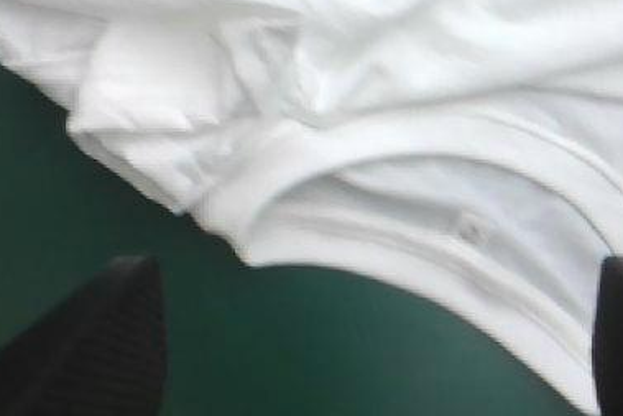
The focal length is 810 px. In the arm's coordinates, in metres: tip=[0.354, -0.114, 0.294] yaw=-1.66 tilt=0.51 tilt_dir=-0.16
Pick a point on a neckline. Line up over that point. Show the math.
Neckline: pixel (482, 138)
Spot straight below the gripper: (361, 255)
Gap right in the picture ≈ 0.050 m
Gap up in the picture ≈ 0.047 m
Picture right, in the arm's axes = (cos(yaw), sin(yaw)) = (cos(-1.66), sin(-1.66)) = (-0.089, -0.996)
Picture up, in the arm's axes = (-sin(yaw), cos(yaw)) = (0.996, -0.089)
Move = gap right × picture right + gap up × picture up = 0.050 × (-0.089, -0.996) + 0.047 × (0.996, -0.089) = (0.042, -0.054) m
Goal = tip + move = (0.354, -0.114) + (0.042, -0.054) = (0.396, -0.168) m
Distance to move = √(0.042² + (-0.054)²) = 0.068 m
Lined up to begin with (within 0.02 m)? 0.068 ≥ 0.02, so no
